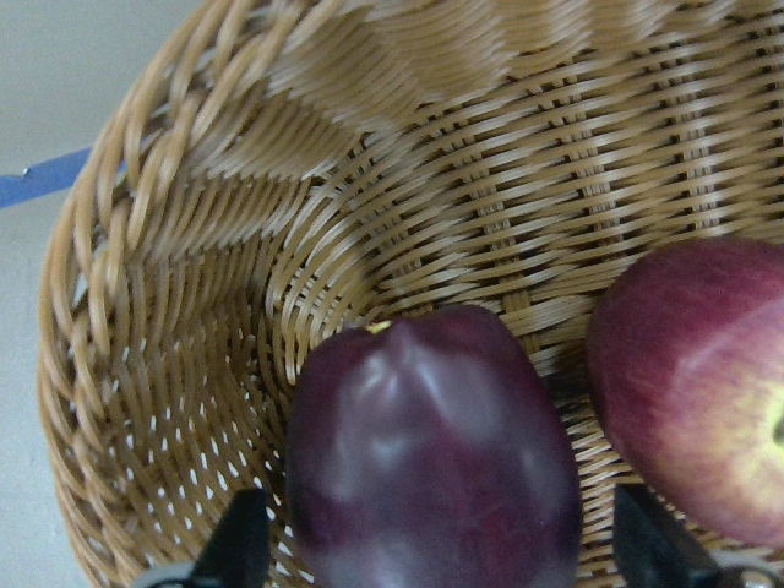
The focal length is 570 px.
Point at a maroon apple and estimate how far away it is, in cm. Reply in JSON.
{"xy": [431, 468], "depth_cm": 13.3}
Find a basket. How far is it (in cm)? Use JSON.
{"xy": [314, 168], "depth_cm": 17.1}
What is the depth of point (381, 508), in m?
0.134
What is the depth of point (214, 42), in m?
0.113
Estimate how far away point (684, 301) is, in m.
0.138
